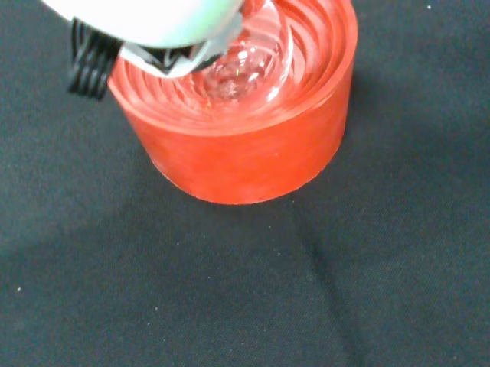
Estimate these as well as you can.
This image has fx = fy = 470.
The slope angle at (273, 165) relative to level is 90°.
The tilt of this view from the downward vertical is 31°.
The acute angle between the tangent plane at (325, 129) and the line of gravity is 0°.
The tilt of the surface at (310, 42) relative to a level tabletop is 28°.
